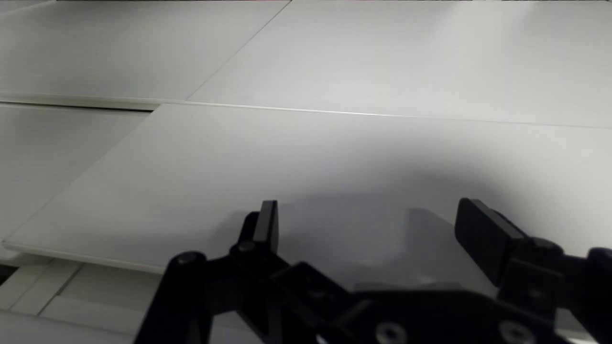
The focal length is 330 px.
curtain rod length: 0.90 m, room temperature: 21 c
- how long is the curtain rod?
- the curtain rod is 0.90 m long.
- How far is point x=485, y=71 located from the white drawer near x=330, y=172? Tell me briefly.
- 25.3 cm
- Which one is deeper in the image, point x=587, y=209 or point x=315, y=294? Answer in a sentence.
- The farther one is point x=587, y=209.
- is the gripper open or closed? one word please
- open
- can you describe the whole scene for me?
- the view looks onto several smooth, pale panels with thin gaps between them, and one in the middle sits a bit proud of its neighbours. black jaws reach in from the bottom, casting soft shadows on the pale surface. there's nothing between them that looks like it's being held.
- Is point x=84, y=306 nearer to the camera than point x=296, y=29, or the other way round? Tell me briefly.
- Looks like point x=84, y=306.
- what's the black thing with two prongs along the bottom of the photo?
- a robot gripper
